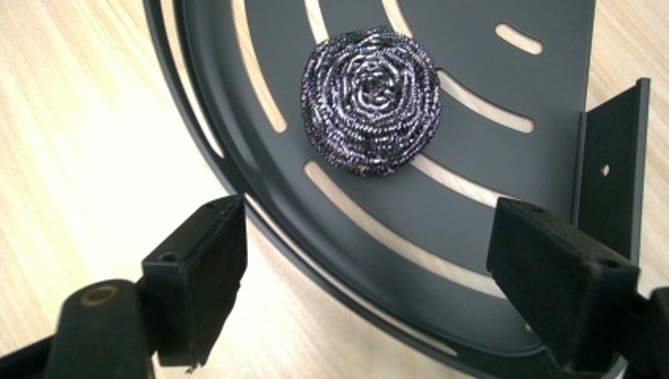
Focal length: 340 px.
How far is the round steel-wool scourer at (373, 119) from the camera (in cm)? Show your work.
True size ≈ 6.1 cm
Edges: (362, 30), (380, 175)
Apparent size = √((380 − 362)² + (175 − 30)²) = 146 px
Depth = focal length × true size ÷ apparent size = 340 × 6.1 ÷ 146 = 14.2 cm
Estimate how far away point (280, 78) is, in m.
0.182
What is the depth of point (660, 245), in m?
0.159
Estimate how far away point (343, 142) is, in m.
0.142
